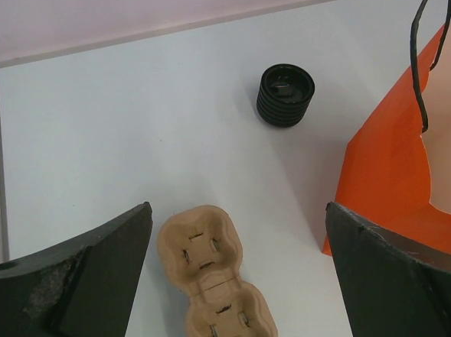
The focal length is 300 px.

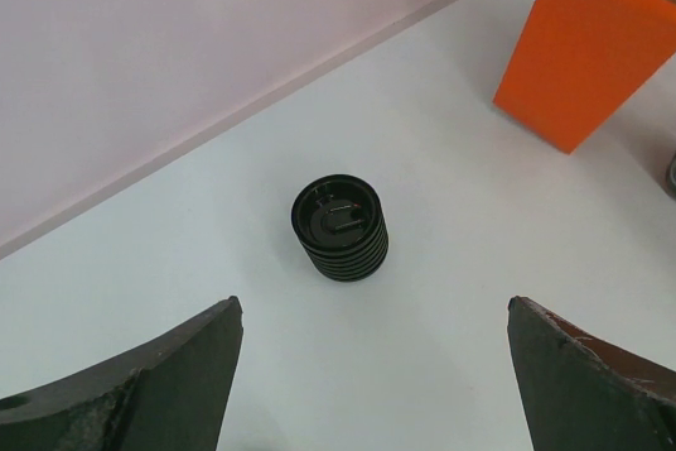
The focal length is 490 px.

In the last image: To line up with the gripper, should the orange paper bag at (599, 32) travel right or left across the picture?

left

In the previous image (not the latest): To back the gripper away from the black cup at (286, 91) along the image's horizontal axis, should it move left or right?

left

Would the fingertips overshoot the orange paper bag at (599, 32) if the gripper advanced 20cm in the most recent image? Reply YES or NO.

NO

